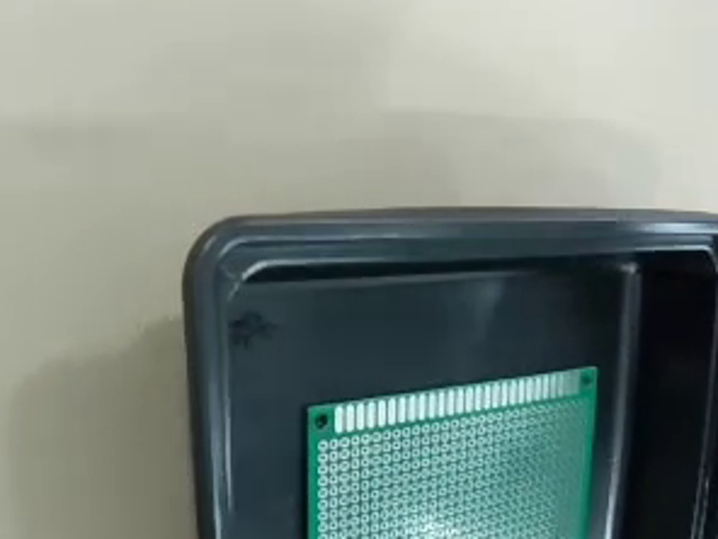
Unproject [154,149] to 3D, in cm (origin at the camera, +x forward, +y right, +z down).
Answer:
(15.8, -3.7, -2.3)

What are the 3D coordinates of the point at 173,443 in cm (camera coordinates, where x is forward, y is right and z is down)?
(16.5, -3.6, 3.4)

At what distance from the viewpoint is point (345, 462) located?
0.160m

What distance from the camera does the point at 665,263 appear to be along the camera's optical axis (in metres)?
0.184

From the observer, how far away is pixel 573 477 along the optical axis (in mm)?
190

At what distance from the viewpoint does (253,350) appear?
0.499 feet

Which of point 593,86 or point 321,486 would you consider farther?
point 593,86

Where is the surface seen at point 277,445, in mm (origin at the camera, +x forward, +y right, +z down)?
(152, -14, 31)

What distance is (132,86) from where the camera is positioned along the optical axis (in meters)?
0.155

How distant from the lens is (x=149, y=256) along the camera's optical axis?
6.28 inches

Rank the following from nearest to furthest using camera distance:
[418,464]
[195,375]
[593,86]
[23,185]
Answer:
[195,375] → [23,185] → [418,464] → [593,86]

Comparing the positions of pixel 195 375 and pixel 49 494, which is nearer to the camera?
pixel 195 375

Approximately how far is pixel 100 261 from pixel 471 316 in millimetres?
72

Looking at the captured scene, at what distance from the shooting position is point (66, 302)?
15.1cm

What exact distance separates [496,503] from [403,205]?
0.067 meters

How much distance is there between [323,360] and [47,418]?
0.052 m

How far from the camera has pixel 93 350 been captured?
0.155 m

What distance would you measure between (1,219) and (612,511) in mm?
147

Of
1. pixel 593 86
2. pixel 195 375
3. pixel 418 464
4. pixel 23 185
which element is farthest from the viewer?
pixel 593 86

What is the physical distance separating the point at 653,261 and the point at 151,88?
0.110 m

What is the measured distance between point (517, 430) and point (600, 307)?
0.109ft

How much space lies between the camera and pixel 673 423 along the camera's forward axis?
0.183 m

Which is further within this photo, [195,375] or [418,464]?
[418,464]
